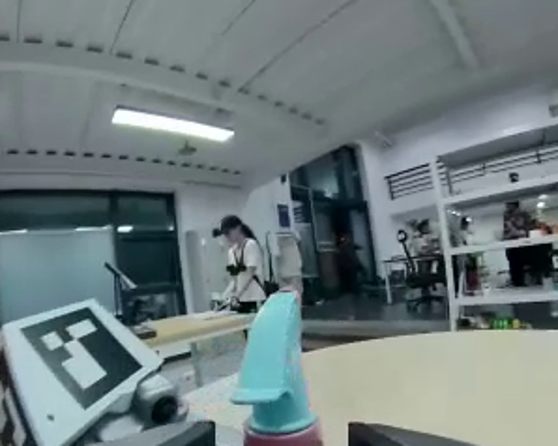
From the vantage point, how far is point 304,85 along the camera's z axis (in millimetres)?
2949

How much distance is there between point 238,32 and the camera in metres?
2.164

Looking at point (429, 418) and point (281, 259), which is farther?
point (281, 259)

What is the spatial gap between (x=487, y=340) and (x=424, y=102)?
310.0 cm

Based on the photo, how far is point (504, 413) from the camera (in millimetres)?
257

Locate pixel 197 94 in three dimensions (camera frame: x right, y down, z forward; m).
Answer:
(-0.744, -1.210, 2.561)

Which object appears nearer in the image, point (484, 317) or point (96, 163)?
point (484, 317)

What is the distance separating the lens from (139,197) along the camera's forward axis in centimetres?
425.6

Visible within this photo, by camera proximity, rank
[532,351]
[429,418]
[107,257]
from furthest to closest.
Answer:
[107,257], [532,351], [429,418]

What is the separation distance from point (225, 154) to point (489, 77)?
3468 millimetres

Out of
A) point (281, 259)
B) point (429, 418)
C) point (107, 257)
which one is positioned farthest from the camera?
point (281, 259)

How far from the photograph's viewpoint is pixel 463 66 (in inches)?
100.69

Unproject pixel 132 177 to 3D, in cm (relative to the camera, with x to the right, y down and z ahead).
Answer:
(-209.3, -71.5, 386.1)

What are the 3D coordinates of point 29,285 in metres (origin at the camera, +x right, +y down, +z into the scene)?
(-3.345, 0.677, 2.984)

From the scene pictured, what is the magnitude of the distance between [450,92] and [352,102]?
109.8 cm

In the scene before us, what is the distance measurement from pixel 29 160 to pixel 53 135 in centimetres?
62.0

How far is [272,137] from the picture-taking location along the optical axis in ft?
13.063

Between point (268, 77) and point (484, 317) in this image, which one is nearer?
point (484, 317)

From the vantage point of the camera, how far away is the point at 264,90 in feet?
9.738

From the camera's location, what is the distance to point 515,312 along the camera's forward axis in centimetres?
217.4

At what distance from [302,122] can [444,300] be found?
3.352 m

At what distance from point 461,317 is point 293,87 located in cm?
280.9

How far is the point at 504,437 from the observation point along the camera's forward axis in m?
0.211
